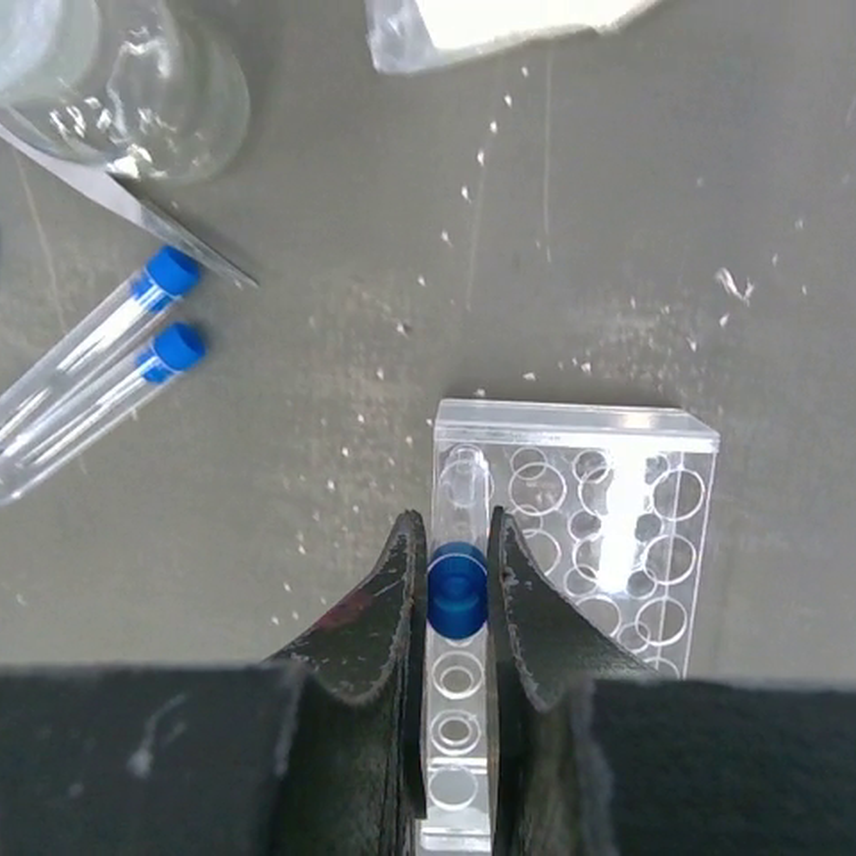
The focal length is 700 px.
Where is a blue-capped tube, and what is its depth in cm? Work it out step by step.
Location: (129, 384)
Endpoints: (72, 394), (102, 433)
Size in the image = sqrt((102 - 72)^2 + (433 - 394)^2) = 49 px
Real size ≈ 1.5 cm
Distance from the camera = focal length * real size / size in the image = 700 * 1.5 / 49 = 21.4 cm
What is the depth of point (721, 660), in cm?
23.7
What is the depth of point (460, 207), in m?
0.203
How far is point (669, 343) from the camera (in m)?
0.213
